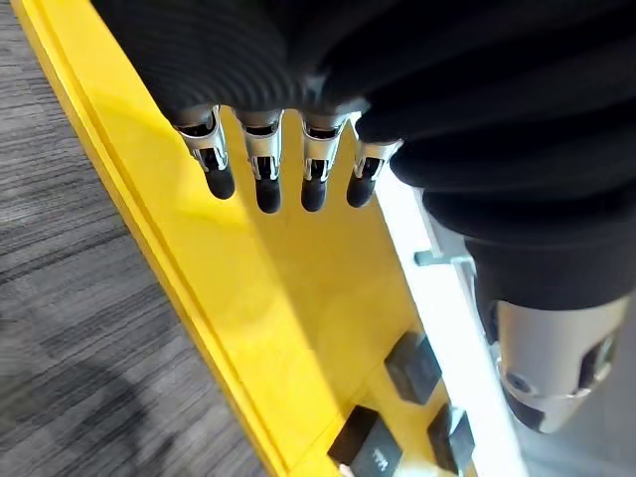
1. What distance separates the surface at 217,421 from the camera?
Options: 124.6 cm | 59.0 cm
59.0 cm
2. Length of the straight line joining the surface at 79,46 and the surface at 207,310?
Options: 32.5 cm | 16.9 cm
32.5 cm
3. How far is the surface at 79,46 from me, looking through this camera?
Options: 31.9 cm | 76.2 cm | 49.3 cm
31.9 cm
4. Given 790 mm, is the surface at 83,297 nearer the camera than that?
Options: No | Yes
Yes
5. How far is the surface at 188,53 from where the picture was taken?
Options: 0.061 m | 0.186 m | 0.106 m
0.061 m
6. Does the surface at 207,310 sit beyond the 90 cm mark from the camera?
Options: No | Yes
No
